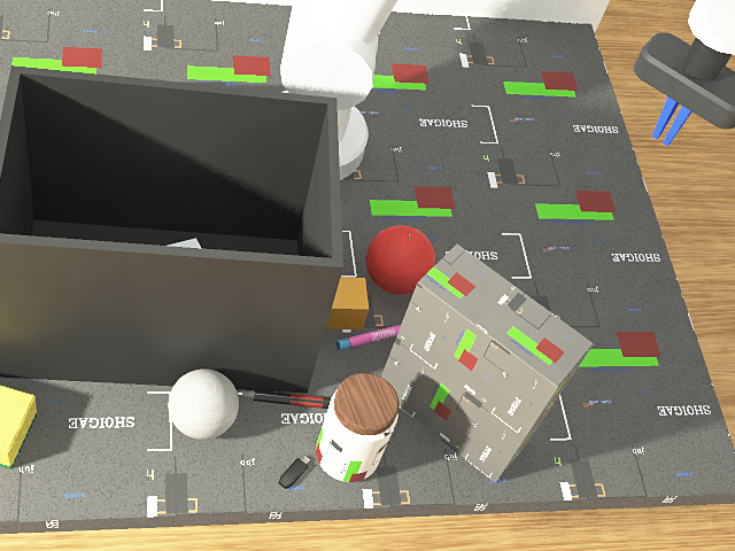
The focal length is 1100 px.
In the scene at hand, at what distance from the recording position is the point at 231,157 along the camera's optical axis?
3.630 feet

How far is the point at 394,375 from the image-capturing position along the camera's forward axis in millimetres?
1097

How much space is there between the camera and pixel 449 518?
2043 mm

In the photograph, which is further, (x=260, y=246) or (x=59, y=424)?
(x=260, y=246)

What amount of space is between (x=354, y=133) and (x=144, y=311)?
1.336 ft

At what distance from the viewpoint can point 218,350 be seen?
41.05 inches

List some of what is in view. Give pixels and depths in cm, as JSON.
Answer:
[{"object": "jar", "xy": [357, 427], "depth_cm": 98.0}, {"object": "plug", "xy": [294, 472], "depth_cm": 105.7}, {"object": "box", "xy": [480, 361], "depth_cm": 99.1}, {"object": "marker", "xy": [287, 398], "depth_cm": 109.7}]

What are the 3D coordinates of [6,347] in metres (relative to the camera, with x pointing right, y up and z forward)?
(-0.334, -0.066, 1.021)

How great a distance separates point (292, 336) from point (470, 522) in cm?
112.4

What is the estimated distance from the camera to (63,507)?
3.287 ft

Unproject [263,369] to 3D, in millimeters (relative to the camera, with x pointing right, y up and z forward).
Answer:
(-101, -91, 1074)

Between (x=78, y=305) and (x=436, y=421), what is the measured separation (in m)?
0.367

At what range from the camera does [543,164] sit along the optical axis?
1.365 metres

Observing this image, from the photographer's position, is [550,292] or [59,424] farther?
[550,292]

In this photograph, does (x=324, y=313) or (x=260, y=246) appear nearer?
(x=324, y=313)

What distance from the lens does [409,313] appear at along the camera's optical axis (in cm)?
101.7

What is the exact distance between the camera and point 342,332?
1.168 metres

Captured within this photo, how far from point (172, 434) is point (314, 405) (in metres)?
0.142
